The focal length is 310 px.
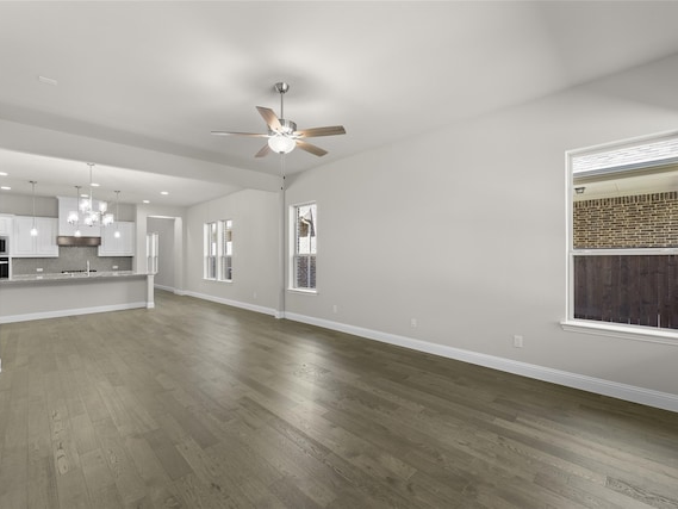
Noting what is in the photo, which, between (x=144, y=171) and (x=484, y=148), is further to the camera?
(x=144, y=171)

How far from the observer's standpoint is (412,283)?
14.3 ft

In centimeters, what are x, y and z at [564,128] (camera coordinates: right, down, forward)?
(224, -126, 315)

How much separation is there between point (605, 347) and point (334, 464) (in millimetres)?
2704

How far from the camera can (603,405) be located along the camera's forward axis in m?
2.74

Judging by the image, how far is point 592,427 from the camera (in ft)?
7.94

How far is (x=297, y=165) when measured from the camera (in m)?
5.67

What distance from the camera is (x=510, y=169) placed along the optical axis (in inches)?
137

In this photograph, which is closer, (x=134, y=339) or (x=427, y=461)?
(x=427, y=461)

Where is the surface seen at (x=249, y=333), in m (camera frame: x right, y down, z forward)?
(-1.50, 1.31, 5.23)

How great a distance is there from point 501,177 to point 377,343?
9.00 ft

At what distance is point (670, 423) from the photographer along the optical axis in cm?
246

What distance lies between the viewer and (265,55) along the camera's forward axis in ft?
8.33

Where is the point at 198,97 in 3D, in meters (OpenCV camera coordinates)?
(-1.44, -1.61, 3.18)

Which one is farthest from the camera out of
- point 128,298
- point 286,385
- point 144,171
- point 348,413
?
point 128,298

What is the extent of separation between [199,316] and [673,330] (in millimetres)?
7027

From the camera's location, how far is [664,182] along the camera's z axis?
2.80 meters

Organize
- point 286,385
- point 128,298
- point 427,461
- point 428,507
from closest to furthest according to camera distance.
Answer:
1. point 428,507
2. point 427,461
3. point 286,385
4. point 128,298

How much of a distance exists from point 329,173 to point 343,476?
460cm

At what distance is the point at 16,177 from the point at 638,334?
9583 millimetres

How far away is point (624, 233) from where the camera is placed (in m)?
2.94

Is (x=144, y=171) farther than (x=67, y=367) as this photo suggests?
Yes

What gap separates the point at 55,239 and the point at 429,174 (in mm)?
9126
